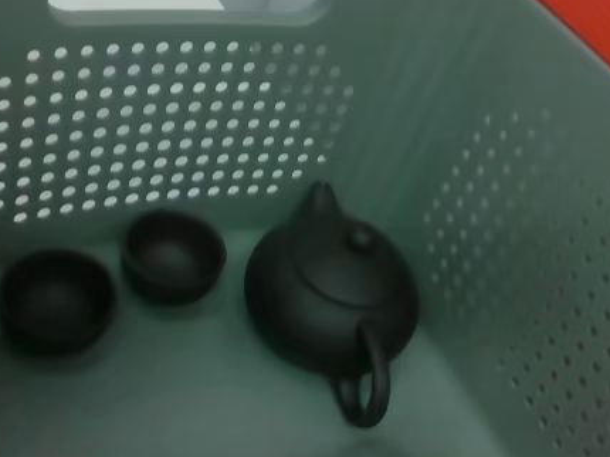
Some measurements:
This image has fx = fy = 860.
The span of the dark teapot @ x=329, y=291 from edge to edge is 8 centimeters.
